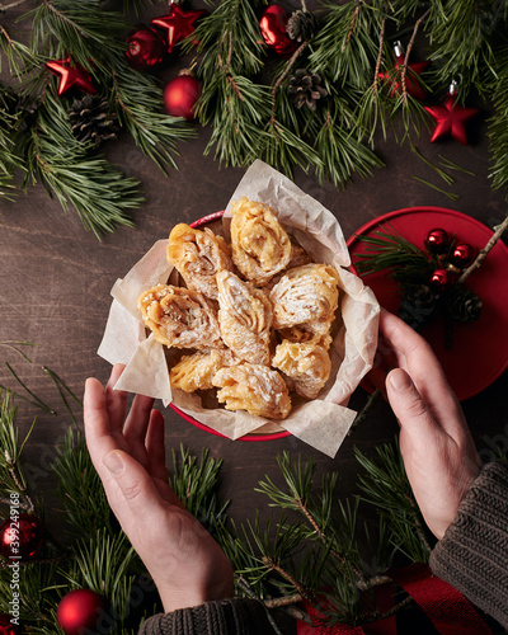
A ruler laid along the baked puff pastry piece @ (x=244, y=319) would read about 2.9 inches.
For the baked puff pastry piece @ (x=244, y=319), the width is 1.6 inches.
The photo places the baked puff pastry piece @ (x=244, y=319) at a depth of 24.4 inches.
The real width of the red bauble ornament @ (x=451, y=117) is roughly 1.9 inches.
